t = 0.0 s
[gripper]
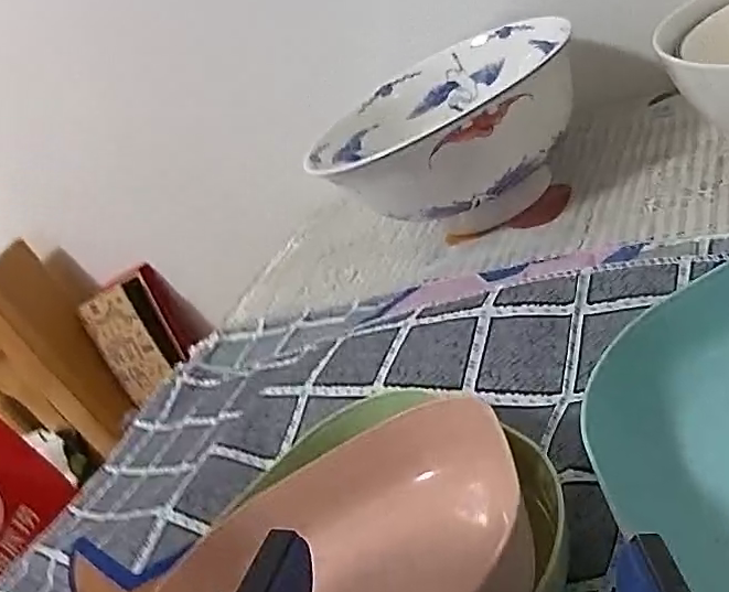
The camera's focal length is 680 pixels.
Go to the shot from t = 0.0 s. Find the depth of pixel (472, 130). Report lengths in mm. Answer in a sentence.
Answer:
The range from the camera to pixel (472, 130) is 325 mm.
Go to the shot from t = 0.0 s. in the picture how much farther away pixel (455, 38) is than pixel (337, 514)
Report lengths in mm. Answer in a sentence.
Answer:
Behind pixel (337, 514), at a greater camera distance, sits pixel (455, 38), by 264 mm.
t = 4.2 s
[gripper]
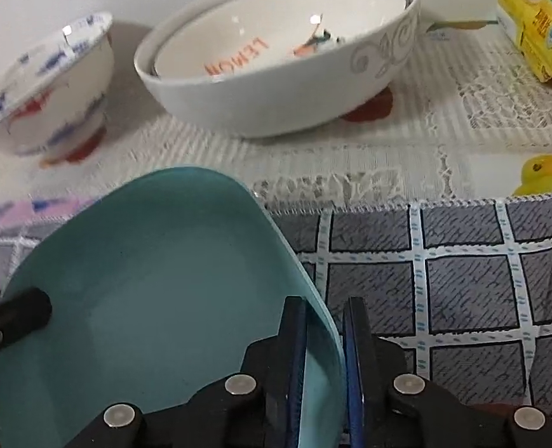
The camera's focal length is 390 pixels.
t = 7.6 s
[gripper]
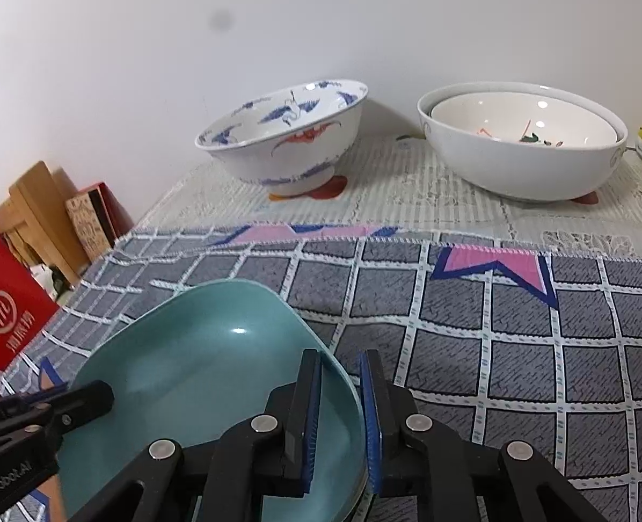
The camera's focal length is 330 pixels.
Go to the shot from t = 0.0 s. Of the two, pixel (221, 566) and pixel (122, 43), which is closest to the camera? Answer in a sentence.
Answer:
Of pixel (221, 566) and pixel (122, 43), nearest the camera position is pixel (221, 566).
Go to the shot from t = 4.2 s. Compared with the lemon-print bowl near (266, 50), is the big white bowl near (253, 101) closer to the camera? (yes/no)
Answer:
yes
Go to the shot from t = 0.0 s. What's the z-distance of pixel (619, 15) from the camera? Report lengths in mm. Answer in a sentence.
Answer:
Pixel (619, 15) sits 404 mm from the camera.
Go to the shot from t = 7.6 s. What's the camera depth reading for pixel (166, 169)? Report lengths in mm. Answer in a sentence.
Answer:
The depth of pixel (166, 169) is 529 mm.
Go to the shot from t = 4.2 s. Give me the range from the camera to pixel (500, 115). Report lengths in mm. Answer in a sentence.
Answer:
The image puts pixel (500, 115) at a depth of 206 mm.
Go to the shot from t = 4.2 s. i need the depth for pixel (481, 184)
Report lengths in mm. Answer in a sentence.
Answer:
The camera is separated from pixel (481, 184) by 171 mm.
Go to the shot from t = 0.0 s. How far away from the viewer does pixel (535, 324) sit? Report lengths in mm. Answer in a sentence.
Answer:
Pixel (535, 324) lies at roughly 265 mm from the camera.
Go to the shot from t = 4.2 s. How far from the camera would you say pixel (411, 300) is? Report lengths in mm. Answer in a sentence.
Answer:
From the look of it, pixel (411, 300) is 151 mm from the camera.
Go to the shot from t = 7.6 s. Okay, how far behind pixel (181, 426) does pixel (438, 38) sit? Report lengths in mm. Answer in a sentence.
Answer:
The depth of pixel (438, 38) minus the depth of pixel (181, 426) comes out to 155 mm.
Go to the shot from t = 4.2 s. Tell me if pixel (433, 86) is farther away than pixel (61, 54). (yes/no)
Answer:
no
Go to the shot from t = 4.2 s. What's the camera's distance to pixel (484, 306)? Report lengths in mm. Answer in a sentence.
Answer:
The camera is separated from pixel (484, 306) by 139 mm.
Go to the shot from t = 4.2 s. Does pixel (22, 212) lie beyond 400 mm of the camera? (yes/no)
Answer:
no
